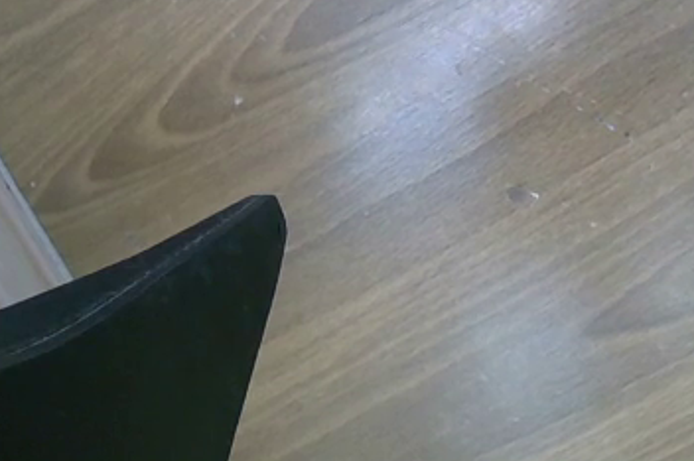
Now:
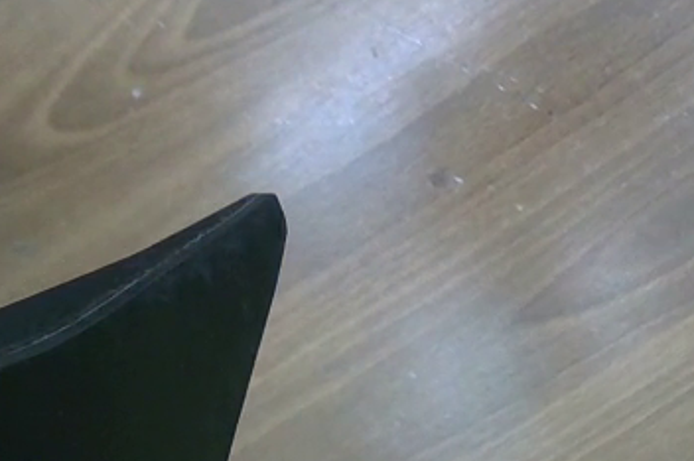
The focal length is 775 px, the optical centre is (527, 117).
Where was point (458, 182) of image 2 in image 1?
[534, 197]
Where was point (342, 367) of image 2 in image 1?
[417, 366]
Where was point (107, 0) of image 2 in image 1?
[214, 14]
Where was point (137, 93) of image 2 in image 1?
[238, 100]
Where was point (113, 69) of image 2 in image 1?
[217, 78]
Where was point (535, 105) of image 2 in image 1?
[612, 126]
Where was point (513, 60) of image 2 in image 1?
[592, 81]
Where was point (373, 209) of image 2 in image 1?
[452, 219]
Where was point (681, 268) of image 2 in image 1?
out of view
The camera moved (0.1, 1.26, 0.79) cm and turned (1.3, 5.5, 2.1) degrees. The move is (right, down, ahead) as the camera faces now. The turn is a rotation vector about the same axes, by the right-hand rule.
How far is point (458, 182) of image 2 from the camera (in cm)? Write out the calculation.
Match in image 1: (534, 197)
Lens distortion: small
Corrected for the turn = (534, 197) rotated by (-1.3, -5.5, -2.1) degrees = (463, 216)
Parallax in y = 216 - 182 = 34 px
Pixels from centre = 216 - 117 = 99 px
Depth = (focal length × move down - pixels from centre × move ahead) / parallax = (775 × 1.26 - 99 × 0.79) / 34 = (976.5 - 78.21) / 34 = 898.29 / 34 = 26.4 cm
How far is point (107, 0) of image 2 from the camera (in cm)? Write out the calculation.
Match in image 1: (214, 14)
Lens distortion: small
Corrected for the turn = (214, 14) rotated by (-1.3, -5.5, -2.1) degrees = (121, 41)
Parallax in y = 41 - 0 = 41 px
Pixels from centre = 41 - 117 = -76 px
Depth = (focal length × move down - pixels from centre × move ahead) / parallax = (775 × 1.26 - (-76) × 0.79) / 41 = (976.5 - (-60.04)) / 41 = 1036.54 / 41 = 25.3 cm
